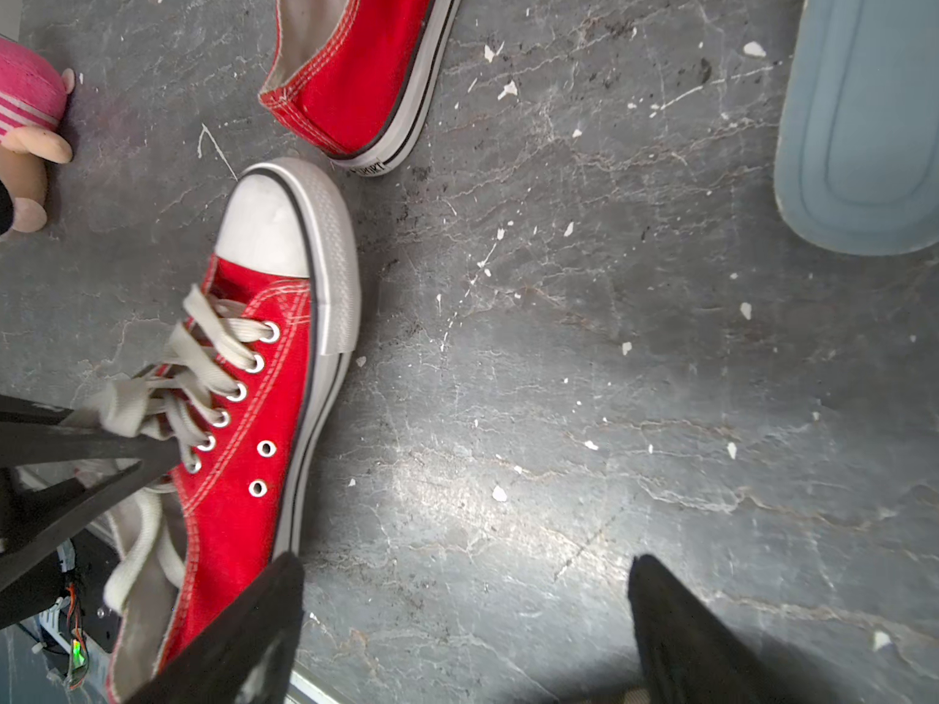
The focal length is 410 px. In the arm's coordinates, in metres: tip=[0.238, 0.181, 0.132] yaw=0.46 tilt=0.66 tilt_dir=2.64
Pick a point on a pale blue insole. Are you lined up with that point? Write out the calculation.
Pale blue insole: pixel (899, 109)
Where the gripper would land if lowered straight down: (573, 460)
Offset right in the image ≈ 0.127 m
Offset up in the image ≈ 0.139 m
Image right, in the arm's axes = (cos(yaw), sin(yaw)) = (cos(0.46), sin(0.46)) = (0.896, 0.444)
Image up, in the arm's axes = (-sin(yaw), cos(yaw)) = (-0.444, 0.896)
Move = offset right × image right + offset up × image up = 0.127 × (0.896, 0.444) + 0.139 × (-0.444, 0.896) = (0.052, 0.181) m
New position = tip + move = (0.238, 0.181) + (0.052, 0.181) = (0.290, 0.362) m
Length of the move = √(0.052² + 0.181²) = 0.188 m
Lined up (within 0.02 m)? 0.188 ≥ 0.02, so no
